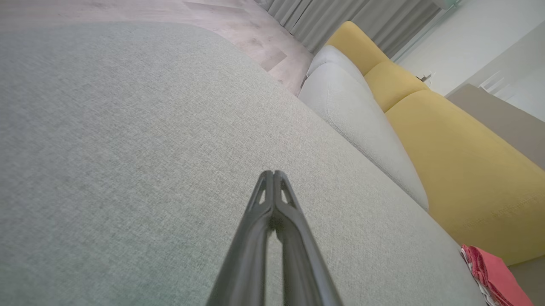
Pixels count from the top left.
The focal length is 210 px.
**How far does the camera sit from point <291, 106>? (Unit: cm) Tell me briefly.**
The estimated depth of point <291, 106> from the camera is 36.1 cm.

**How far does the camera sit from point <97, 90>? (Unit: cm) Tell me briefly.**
The estimated depth of point <97, 90> from the camera is 16.0 cm.

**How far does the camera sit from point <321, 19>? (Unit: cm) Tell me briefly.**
The estimated depth of point <321, 19> from the camera is 306.9 cm.

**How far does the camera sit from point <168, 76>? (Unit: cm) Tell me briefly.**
The estimated depth of point <168, 76> from the camera is 21.7 cm.

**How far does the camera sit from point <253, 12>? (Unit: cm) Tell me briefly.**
The estimated depth of point <253, 12> from the camera is 249.9 cm.

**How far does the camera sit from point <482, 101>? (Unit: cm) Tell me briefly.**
The estimated depth of point <482, 101> from the camera is 129.6 cm.

